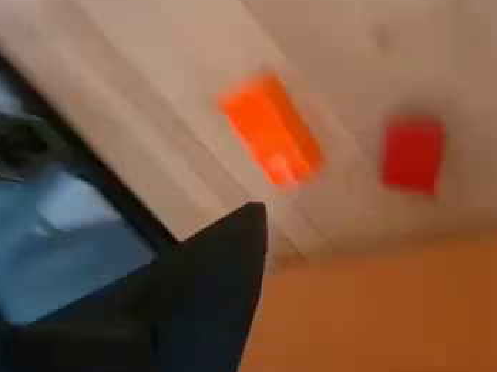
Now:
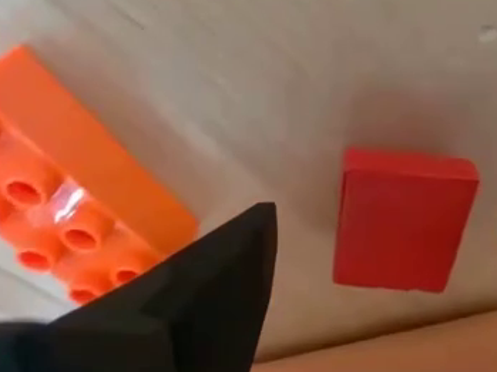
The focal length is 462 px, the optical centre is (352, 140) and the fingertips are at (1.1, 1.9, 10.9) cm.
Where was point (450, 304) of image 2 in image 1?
[450, 223]
